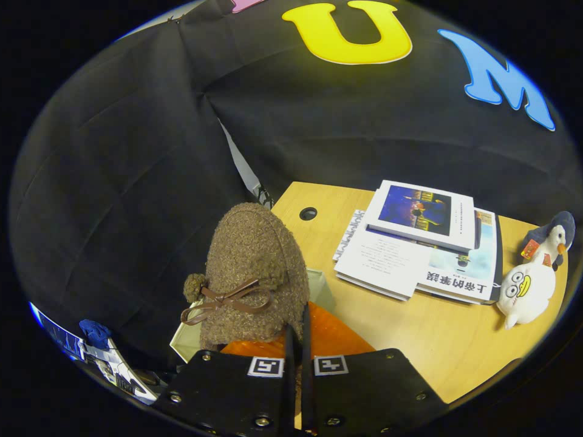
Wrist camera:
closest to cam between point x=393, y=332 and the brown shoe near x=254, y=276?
The brown shoe near x=254, y=276
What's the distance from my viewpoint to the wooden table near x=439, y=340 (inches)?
9.2 in
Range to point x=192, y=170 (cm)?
78.0 cm
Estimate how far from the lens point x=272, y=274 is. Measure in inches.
4.7 in
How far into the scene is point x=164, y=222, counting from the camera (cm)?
73.5 cm
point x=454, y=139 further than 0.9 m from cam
No
